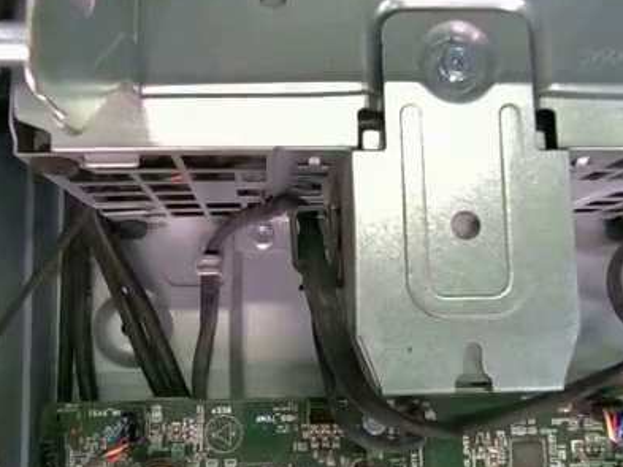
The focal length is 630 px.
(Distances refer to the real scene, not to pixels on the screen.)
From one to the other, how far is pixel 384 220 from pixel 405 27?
0.044 meters

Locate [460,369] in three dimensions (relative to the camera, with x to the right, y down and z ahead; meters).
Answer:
(0.031, 0.029, 0.131)

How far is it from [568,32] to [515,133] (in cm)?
2.7

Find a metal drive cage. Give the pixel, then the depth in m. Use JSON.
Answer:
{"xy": [465, 197], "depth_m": 0.137}

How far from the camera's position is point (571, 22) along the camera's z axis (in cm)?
14.5

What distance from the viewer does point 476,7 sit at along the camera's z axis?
14.4 centimetres

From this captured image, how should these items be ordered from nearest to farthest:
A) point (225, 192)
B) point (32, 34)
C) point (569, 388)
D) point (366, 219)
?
point (32, 34) < point (366, 219) < point (225, 192) < point (569, 388)

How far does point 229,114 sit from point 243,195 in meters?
0.050

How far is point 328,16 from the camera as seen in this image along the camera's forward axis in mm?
142

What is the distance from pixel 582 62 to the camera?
0.471 feet

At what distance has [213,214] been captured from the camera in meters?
0.219

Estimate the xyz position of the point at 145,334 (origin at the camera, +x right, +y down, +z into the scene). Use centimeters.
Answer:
(-5.8, 3.5, 21.7)

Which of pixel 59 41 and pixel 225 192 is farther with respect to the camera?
pixel 225 192

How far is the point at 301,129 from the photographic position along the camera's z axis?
14.0 cm

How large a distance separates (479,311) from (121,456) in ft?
0.432

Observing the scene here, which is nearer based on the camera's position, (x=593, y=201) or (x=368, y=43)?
(x=368, y=43)

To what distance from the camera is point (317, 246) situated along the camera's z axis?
15.1 cm

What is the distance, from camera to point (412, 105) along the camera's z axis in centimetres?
14.0
